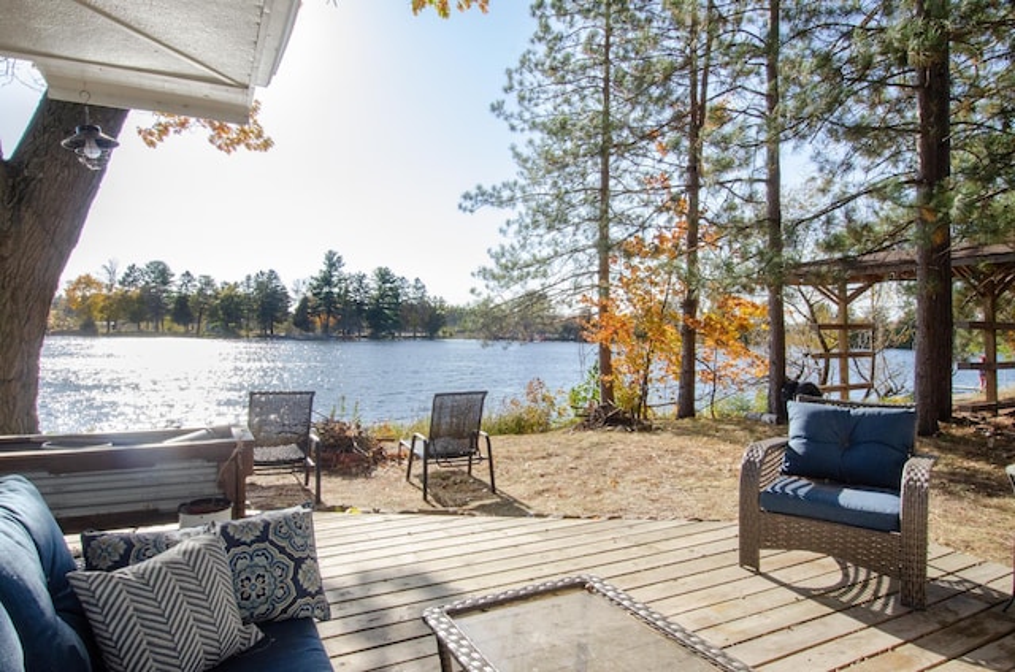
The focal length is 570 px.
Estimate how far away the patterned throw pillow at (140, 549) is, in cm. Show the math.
Edges: (80, 541), (216, 533)
Actual size: about 37.4 cm
Apparent size = sqrt((216 - 80)^2 + (541 - 533)^2) = 136 px
Distance = focal length * actual size / apparent size = 570 * 37.4 / 136 = 156.8 cm
